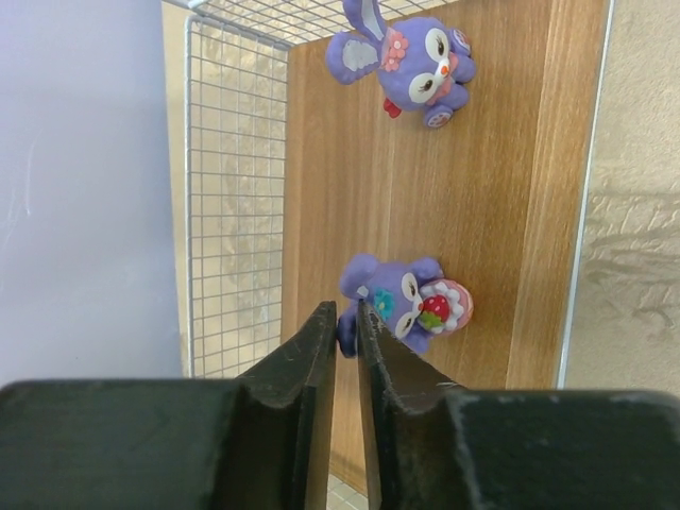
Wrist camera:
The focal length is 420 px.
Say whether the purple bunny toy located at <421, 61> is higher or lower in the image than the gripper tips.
The purple bunny toy located at <421, 61> is higher in the image.
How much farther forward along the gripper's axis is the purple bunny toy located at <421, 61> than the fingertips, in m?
0.085m ahead.
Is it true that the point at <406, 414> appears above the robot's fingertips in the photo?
No.
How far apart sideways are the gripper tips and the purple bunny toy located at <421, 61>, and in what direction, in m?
Maybe 0.030m to the right.
